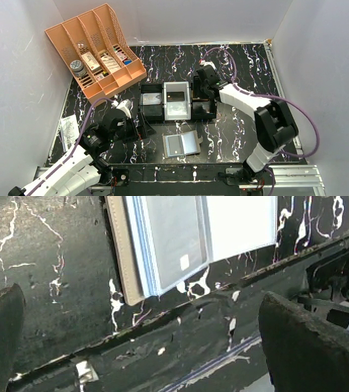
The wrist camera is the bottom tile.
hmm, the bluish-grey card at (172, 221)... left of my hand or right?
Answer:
right
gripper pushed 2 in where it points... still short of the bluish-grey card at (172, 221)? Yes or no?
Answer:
yes
